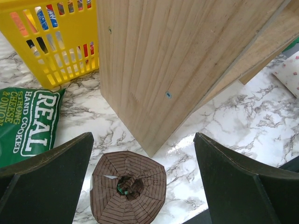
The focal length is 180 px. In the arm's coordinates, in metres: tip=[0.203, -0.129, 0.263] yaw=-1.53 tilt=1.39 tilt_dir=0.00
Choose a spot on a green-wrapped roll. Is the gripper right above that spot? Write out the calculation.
Green-wrapped roll: at (128, 187)
Going straight down, the gripper lands at: (127, 172)
Gap right in the image ≈ 0.004 m
Gap up in the image ≈ -0.019 m
Image right, in the arm's axes = (cos(yaw), sin(yaw)) = (cos(-1.53), sin(-1.53)) = (0.041, -0.999)
Image up, in the arm's axes = (-sin(yaw), cos(yaw)) = (0.999, 0.041)
Move = gap right × image right + gap up × image up = 0.004 × (0.041, -0.999) + (-0.019) × (0.999, 0.041) = (-0.019, -0.005) m
Target = tip + move = (0.203, -0.129) + (-0.019, -0.005) = (0.184, -0.134) m
Length of the move = √((-0.019)² + (-0.005)²) = 0.01965 m
Lined up (within 0.02 m)? 0.01965 < 0.02, so yes
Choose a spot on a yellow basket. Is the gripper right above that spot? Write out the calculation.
Yellow basket: at (56, 46)
Going straight down, the gripper lands at: (127, 172)
Gap right in the image ≈ -0.141 m
Gap up in the image ≈ 0.207 m
Image right, in the arm's axes = (cos(yaw), sin(yaw)) = (cos(-1.53), sin(-1.53)) = (0.041, -0.999)
Image up, in the arm's axes = (-sin(yaw), cos(yaw)) = (0.999, 0.041)
Move = gap right × image right + gap up × image up = -0.141 × (0.041, -0.999) + 0.207 × (0.999, 0.041) = (0.201, 0.149) m
Target = tip + move = (0.203, -0.129) + (0.201, 0.149) = (0.404, 0.020) m
Length of the move = √(0.201² + 0.149²) = 0.250 m
Lined up (within 0.02 m)? 0.250 ≥ 0.02, so no
